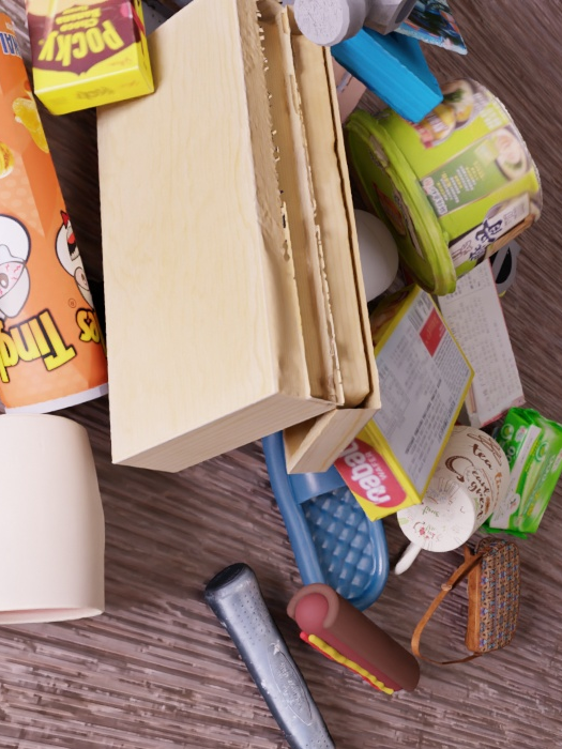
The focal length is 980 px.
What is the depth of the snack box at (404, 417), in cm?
71.1
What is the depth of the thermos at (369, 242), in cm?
66.2
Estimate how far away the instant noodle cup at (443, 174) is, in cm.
70.9
